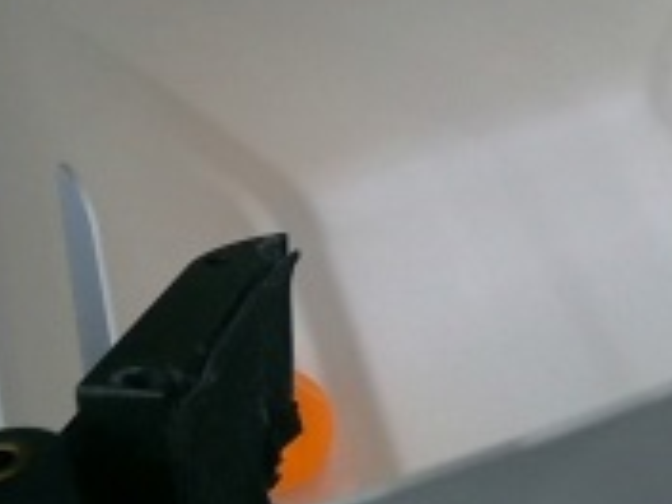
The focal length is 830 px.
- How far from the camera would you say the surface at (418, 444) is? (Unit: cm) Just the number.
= 28.6
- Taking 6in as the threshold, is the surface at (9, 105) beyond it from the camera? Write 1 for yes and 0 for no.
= 1
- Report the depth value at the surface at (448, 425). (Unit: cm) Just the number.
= 28.8
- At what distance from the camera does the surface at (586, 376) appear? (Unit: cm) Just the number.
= 28.6
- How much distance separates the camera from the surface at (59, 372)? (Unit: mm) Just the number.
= 179
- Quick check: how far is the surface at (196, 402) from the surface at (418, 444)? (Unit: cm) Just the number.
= 22.0
